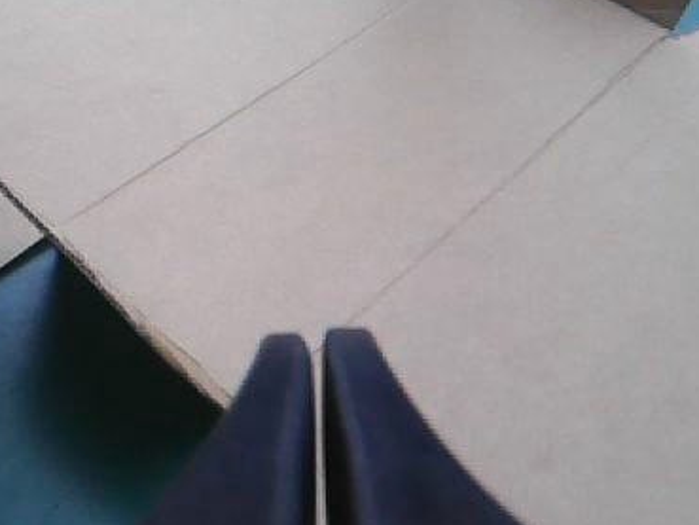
What is the distance between the camera and the spot at pixel <61, 40> (centimeters)?

Somewhere near 39 cm.

Need to know if the spot at pixel <283, 345> is further from the camera than the spot at pixel <408, 385>.

no

Estimate the distance from the camera to the spot at pixel <4, 275>. [centimeters]

32 cm or so.

Give me the depth of the spot at pixel <516, 264>. [centimeters]

It's roughly 35 cm from the lens.

Give the depth of the spot at pixel <527, 23> relative to the camera. [centimeters]

Close to 44 cm.

Give me the range from the camera to the spot at pixel <152, 80>. [centimeters]

Approximately 39 cm.

